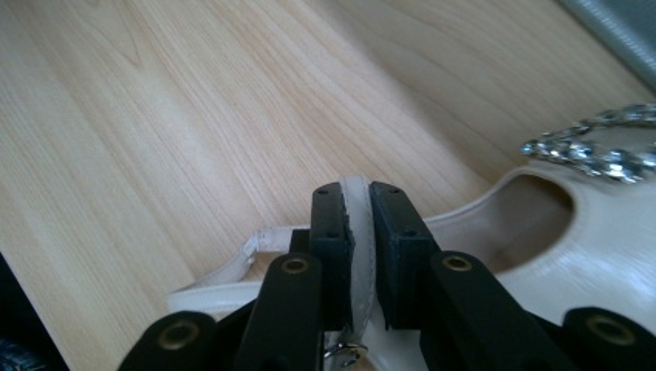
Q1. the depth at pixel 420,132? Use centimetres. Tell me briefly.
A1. Pixel 420,132 lies at roughly 16.4 cm from the camera.

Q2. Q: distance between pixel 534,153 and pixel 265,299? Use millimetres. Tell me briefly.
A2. The distance of pixel 534,153 from pixel 265,299 is about 83 mm.

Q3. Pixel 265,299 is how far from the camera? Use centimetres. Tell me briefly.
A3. From where the picture was taken, pixel 265,299 is about 6.0 cm away.

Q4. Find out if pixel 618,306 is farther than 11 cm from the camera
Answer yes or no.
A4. No.

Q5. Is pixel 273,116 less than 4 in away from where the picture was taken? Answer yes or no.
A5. No.

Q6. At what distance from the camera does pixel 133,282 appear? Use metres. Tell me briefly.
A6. From where the picture was taken, pixel 133,282 is about 0.174 m away.

